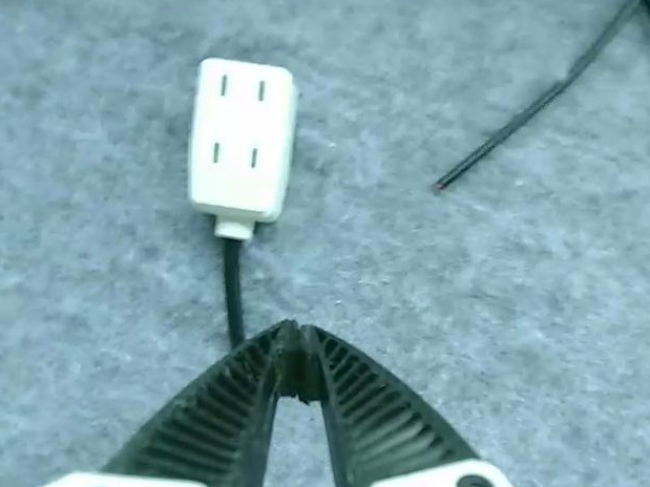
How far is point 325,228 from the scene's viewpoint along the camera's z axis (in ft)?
0.538

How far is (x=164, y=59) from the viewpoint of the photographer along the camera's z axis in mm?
174

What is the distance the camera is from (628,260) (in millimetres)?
161

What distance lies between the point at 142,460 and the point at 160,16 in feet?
0.513

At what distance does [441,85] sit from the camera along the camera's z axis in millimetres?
172

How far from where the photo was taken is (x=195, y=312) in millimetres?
160

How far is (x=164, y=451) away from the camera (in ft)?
0.274

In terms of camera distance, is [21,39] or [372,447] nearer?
[372,447]

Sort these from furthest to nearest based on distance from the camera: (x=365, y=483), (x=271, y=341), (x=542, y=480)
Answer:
1. (x=542, y=480)
2. (x=271, y=341)
3. (x=365, y=483)

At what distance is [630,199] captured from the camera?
0.164 meters

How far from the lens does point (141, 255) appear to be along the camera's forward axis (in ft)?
0.535

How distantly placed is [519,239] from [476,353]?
42mm

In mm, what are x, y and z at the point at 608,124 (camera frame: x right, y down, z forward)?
(102, -43, 168)

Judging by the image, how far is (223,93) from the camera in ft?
0.491

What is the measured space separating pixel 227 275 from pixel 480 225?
0.289ft

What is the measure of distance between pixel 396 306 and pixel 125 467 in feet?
0.327

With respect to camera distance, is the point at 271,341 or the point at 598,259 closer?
the point at 271,341

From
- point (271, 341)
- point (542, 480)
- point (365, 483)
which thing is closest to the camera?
point (365, 483)

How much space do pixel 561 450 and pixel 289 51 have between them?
166mm

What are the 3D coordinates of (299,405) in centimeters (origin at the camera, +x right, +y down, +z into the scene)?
(-0.8, 5.3, 15.6)

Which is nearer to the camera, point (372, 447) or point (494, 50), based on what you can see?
point (372, 447)

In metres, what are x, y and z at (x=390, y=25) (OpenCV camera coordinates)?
(0.024, -0.081, 0.176)

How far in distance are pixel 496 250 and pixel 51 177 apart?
156mm
